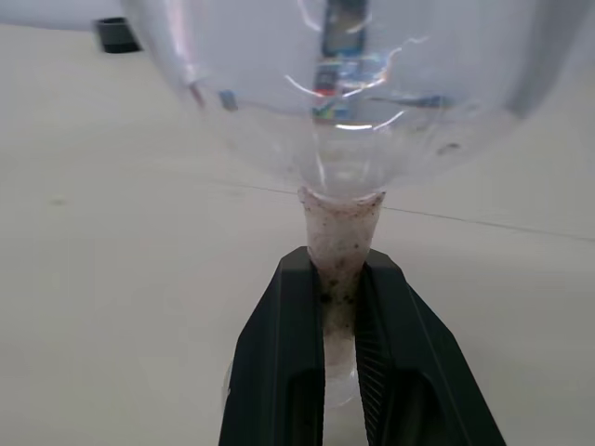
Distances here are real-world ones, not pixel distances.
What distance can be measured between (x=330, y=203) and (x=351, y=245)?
0.010 m

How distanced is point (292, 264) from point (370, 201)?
22 millimetres

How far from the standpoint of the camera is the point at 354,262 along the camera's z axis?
7.6 centimetres

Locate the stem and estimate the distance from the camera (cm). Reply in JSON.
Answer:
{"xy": [339, 242], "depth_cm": 7.3}

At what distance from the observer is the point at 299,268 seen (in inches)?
3.05

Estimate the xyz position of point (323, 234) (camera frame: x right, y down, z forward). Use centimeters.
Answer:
(0.6, 0.2, 7.4)

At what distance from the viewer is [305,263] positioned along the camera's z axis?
0.079m

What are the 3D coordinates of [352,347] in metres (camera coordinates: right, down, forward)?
(0.015, 0.031, 0.090)

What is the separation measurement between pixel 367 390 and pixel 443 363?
0.017 metres

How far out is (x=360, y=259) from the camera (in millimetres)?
77

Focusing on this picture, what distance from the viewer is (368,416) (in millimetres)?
72

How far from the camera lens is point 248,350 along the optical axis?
0.064 meters

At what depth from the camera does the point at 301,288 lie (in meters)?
0.072

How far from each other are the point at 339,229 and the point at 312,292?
0.013m

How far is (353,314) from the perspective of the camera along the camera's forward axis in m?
0.083
